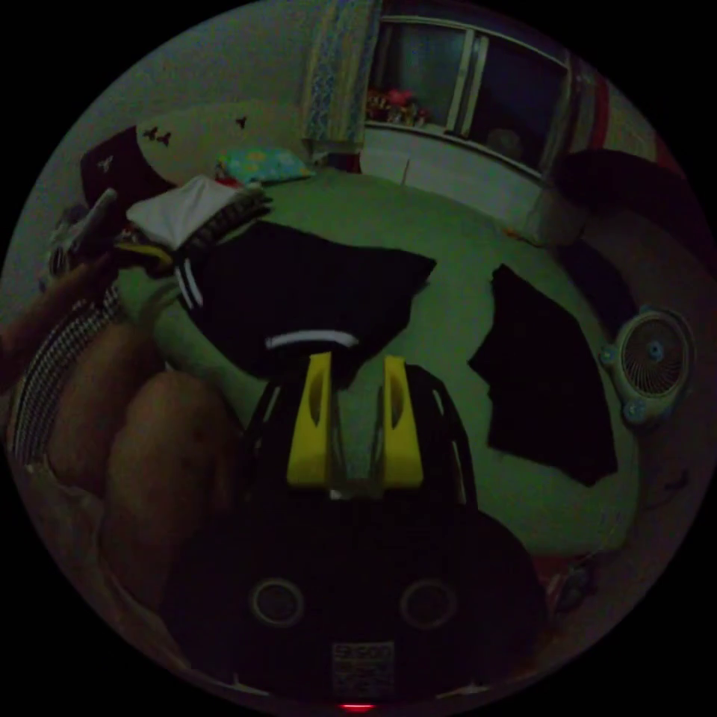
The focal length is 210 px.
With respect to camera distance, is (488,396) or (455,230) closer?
(488,396)

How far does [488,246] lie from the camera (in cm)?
69.8

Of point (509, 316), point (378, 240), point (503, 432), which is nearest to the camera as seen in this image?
point (503, 432)

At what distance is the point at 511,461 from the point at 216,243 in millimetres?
901

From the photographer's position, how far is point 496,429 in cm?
26.6

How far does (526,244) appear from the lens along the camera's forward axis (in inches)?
36.29

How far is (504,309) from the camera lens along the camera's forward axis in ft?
1.270

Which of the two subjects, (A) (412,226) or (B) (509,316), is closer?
(B) (509,316)

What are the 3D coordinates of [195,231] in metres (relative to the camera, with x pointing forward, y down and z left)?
(0.424, -0.383, 0.478)

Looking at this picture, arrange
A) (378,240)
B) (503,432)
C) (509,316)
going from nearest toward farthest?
(503,432), (509,316), (378,240)

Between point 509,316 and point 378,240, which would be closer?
point 509,316

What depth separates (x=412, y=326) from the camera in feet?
1.221

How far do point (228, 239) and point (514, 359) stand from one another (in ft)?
2.548

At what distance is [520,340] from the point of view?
1.124 ft

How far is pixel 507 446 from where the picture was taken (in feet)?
0.828

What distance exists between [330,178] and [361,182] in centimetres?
25.0

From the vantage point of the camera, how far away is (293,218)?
0.625 meters

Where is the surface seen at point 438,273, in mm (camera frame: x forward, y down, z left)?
(487, -231, -194)

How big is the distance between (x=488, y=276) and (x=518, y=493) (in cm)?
56.0

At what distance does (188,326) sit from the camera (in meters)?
0.354

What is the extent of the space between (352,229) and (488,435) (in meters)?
0.656

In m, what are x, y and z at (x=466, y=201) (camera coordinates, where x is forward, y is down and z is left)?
(1.271, -1.308, -0.840)

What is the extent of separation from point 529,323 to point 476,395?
0.239 meters
